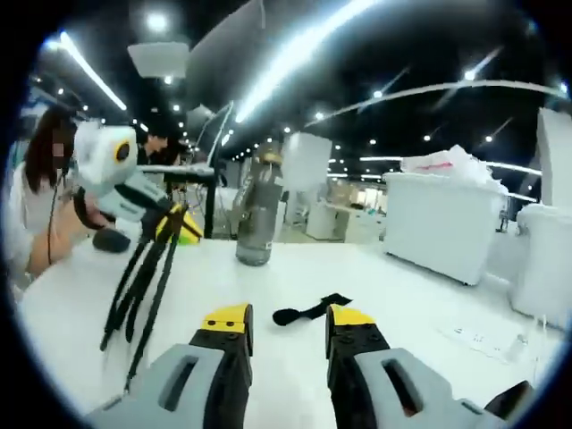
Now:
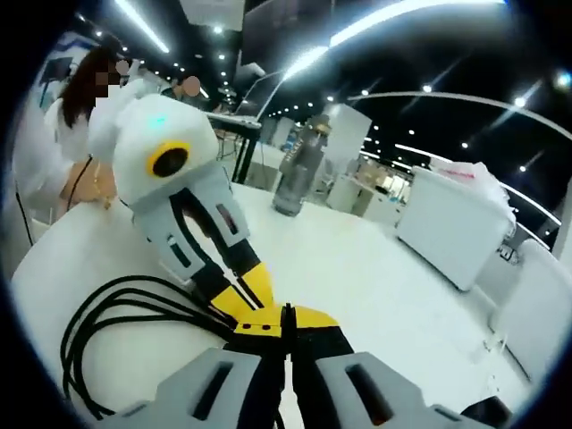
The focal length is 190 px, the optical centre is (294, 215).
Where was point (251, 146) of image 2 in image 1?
[210, 194]
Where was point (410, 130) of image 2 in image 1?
[371, 139]
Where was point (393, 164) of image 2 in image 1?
[362, 177]
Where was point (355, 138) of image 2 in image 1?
[318, 162]
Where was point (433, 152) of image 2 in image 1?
[399, 155]
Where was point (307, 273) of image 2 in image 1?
[284, 335]
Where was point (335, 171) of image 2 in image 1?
[307, 199]
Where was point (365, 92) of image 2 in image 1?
[319, 115]
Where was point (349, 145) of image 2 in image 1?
[315, 171]
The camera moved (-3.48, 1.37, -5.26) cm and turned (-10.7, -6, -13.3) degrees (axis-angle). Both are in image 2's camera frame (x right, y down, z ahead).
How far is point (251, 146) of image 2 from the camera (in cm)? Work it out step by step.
In image 1: (210, 194)
Lens distortion: too large to triangulate
Depth ≈ 77.3 cm
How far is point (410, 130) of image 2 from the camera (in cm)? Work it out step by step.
In image 1: (371, 139)
Lens distortion: too large to triangulate
Depth ≈ 391.3 cm
